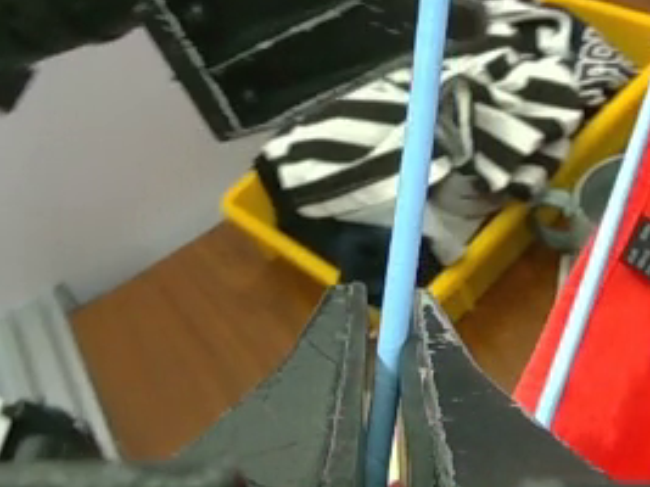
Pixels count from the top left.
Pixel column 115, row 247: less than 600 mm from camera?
No.

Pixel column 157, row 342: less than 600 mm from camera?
No.

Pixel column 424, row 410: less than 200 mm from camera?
Yes.

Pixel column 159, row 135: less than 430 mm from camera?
No.

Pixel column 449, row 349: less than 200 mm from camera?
Yes.

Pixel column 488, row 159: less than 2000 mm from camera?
Yes.

